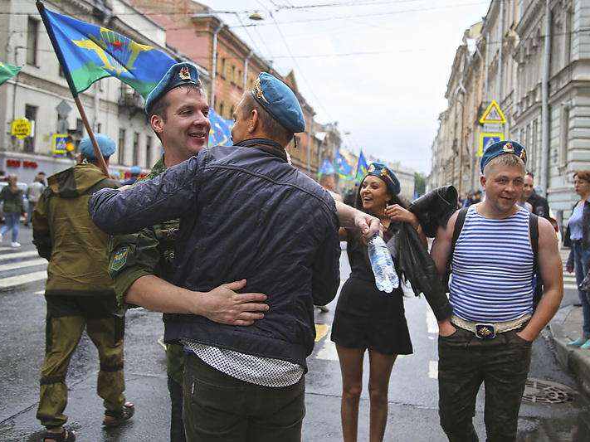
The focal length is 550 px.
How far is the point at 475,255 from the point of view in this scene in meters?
3.13

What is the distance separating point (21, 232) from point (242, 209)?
769 inches

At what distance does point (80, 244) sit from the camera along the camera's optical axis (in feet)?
12.6

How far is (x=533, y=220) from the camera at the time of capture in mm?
3121

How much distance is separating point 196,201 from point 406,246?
162 centimetres

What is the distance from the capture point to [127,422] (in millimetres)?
4081

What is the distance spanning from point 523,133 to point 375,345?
2644cm

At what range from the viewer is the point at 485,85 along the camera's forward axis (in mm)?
42409

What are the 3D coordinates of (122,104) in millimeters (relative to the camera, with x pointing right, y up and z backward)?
(-10345, 6964, -33026)

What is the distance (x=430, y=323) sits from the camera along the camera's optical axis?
792 centimetres

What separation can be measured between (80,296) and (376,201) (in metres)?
2.13

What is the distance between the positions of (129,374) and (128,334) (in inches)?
60.2

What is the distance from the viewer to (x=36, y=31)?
85.2 feet

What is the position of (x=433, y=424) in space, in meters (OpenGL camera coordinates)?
(1.07, -1.57, -4.22)

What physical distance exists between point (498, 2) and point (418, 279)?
1463 inches

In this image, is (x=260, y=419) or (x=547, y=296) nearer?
(x=260, y=419)

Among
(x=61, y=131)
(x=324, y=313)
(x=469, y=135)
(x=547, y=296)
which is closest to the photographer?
(x=547, y=296)

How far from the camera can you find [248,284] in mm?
1872

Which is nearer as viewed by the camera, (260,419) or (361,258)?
(260,419)

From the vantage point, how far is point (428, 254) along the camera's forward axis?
3146mm

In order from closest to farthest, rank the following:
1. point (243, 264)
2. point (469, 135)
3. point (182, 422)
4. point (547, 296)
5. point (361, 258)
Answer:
1. point (243, 264)
2. point (182, 422)
3. point (547, 296)
4. point (361, 258)
5. point (469, 135)

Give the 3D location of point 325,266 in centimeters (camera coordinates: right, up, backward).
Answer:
(12, -17, -208)

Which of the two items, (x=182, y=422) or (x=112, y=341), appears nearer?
(x=182, y=422)
